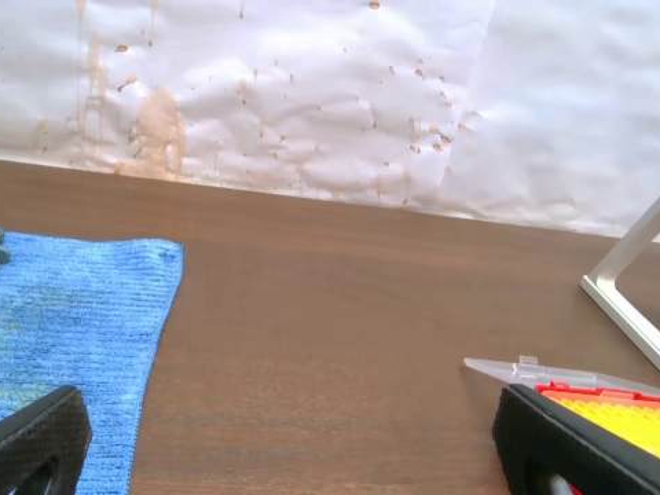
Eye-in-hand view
Input: I'd like the distance from the camera to the spot at pixel column 125, row 289. No need to be exact. Answer in a sentence.
Output: I'd estimate 37 centimetres.
Input: I'd like the distance from the camera to the spot at pixel column 608, row 44. No need to be exact. Answer in a sentence.
Output: I'd estimate 60 centimetres.
Input: I'd like the distance from the camera to the spot at pixel column 187, row 420. No need to be exact. Answer in a sentence.
Output: I'd estimate 28 centimetres.
Input: I'd like the distance from the camera to the spot at pixel column 219, row 318. No need to be exact. Answer in a sentence.
Output: I'd estimate 37 centimetres.
Input: I'd like the distance from the camera to the spot at pixel column 14, row 206. No need to be exact. Answer in a sentence.
Output: I'd estimate 45 centimetres.
